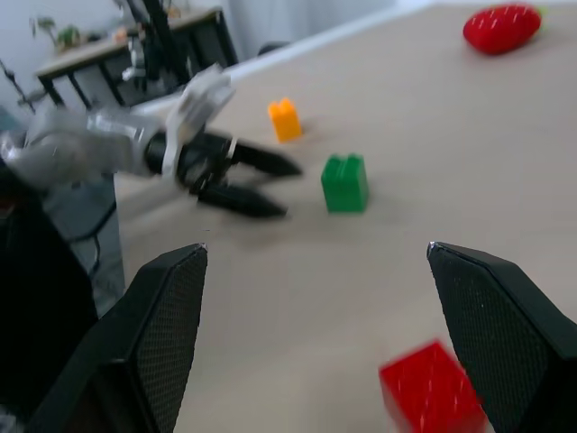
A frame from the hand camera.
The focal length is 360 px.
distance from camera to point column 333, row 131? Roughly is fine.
42 cm.
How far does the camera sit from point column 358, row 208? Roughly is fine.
28 cm or so.
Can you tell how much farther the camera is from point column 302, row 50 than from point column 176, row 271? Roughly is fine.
About 69 cm further away.
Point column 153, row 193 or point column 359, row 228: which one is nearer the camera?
It looks like point column 359, row 228 is nearer.
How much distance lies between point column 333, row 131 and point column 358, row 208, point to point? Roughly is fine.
About 16 cm, straight-line.
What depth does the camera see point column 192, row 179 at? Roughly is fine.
Roughly 32 cm.
